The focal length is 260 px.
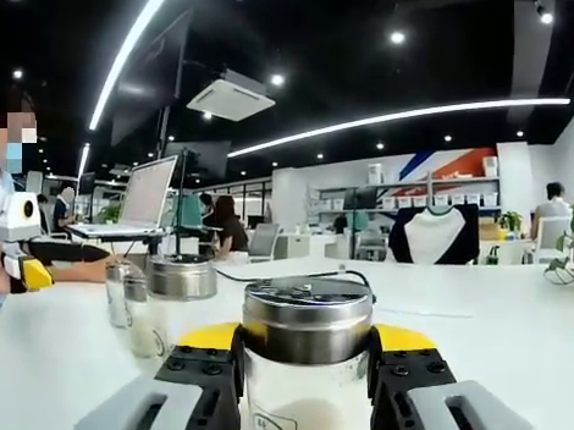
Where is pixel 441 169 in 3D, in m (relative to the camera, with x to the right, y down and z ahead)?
(3.068, -0.915, 4.430)

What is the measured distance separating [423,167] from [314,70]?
10.119 feet

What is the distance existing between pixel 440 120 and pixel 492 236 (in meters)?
2.874

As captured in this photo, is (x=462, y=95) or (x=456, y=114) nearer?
(x=462, y=95)

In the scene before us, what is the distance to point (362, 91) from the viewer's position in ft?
11.439

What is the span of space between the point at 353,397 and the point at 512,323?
14.08 inches

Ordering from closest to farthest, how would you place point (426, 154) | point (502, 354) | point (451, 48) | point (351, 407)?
point (351, 407), point (502, 354), point (451, 48), point (426, 154)

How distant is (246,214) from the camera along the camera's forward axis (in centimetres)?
582.9

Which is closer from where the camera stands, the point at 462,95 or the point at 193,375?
the point at 193,375

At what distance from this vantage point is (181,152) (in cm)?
190.8

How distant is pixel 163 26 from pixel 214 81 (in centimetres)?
99.4

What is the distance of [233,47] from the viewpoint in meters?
2.644

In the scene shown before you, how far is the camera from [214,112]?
3.483 meters

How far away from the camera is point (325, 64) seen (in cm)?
294.7

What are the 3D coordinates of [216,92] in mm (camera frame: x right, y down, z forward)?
(-902, -1526, 2892)

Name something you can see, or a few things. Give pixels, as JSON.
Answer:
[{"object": "white table", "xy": [553, 358]}]

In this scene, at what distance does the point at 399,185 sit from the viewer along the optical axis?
15.976ft

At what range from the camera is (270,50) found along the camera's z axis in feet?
8.977
